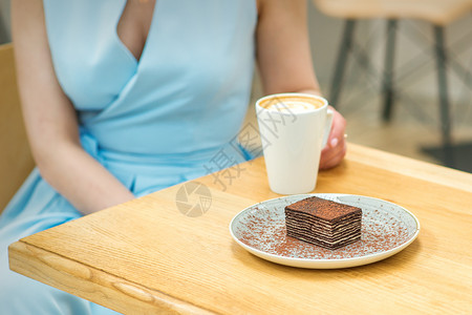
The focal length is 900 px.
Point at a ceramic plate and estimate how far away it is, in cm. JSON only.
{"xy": [303, 254], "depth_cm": 94.1}
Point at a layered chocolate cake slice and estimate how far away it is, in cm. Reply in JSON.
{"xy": [323, 223], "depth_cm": 95.1}
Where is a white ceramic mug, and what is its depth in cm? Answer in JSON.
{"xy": [293, 139], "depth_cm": 110.4}
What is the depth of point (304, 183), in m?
1.143
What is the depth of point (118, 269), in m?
0.939
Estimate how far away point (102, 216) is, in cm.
107.0
